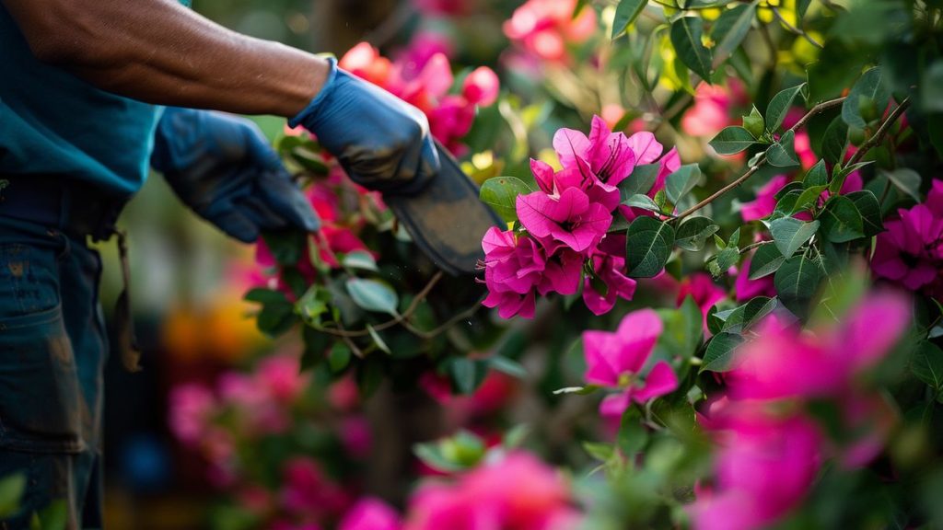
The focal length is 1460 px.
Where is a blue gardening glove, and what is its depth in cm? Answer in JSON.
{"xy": [228, 174], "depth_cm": 157.5}
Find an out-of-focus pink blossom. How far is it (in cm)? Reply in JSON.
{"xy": [627, 362], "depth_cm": 135.2}
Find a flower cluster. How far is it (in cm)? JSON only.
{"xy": [573, 224], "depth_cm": 119.1}
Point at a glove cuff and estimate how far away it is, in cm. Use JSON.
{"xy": [318, 97], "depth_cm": 136.9}
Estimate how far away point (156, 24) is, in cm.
124.9
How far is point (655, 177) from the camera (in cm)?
122.1
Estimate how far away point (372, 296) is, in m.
1.460
